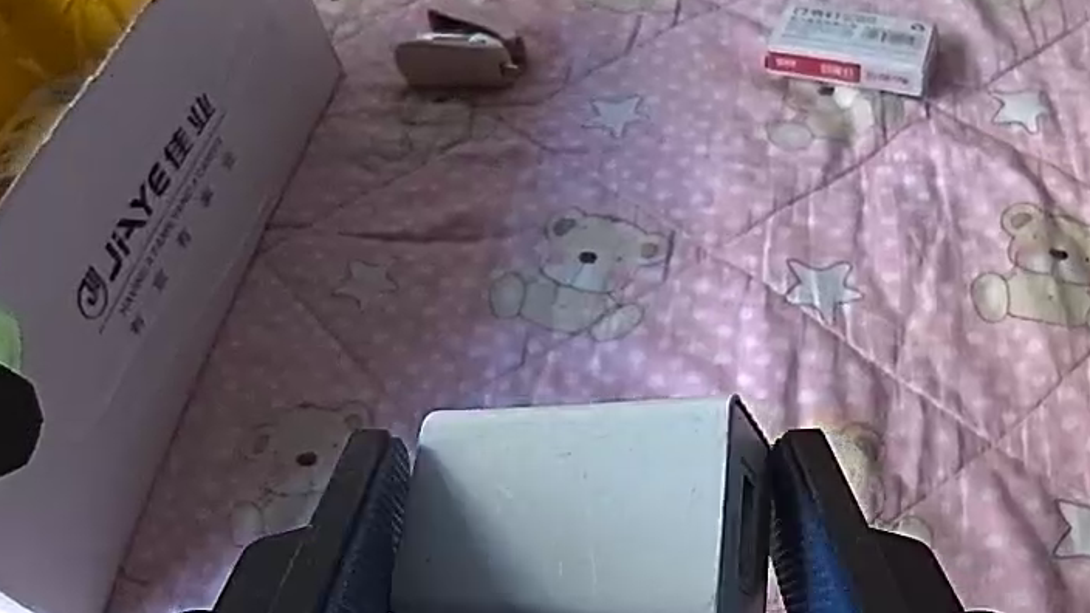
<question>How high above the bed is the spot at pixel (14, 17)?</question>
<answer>Its height is 6.4 cm.</answer>
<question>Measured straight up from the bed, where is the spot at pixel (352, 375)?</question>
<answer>Its height is 0.0 cm.</answer>
